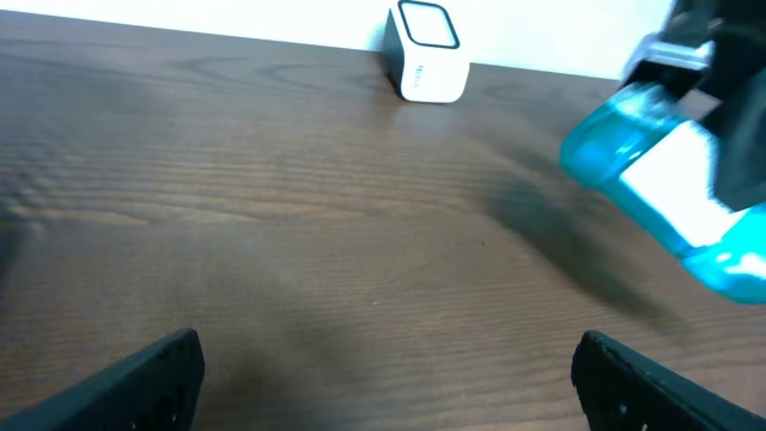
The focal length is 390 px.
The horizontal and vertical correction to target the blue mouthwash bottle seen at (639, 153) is fifteen centimetres right and one centimetre up.
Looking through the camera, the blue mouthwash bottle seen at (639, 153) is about twenty-two centimetres away.
